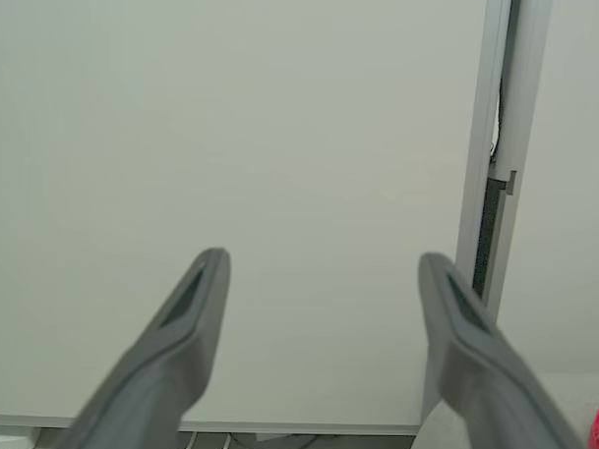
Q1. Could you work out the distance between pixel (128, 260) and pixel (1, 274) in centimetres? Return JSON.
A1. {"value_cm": 19.2}

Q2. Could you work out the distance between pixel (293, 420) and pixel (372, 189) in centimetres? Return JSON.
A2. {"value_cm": 40.0}

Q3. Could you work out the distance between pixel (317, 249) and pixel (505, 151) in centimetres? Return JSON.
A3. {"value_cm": 29.1}

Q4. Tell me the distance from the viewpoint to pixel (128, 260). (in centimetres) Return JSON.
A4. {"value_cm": 70.9}

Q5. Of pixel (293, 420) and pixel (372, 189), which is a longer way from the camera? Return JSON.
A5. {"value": "pixel (293, 420)"}

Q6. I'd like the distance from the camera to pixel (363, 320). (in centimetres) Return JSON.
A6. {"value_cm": 72.0}

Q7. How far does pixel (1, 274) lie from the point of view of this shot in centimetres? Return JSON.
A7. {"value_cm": 72.5}

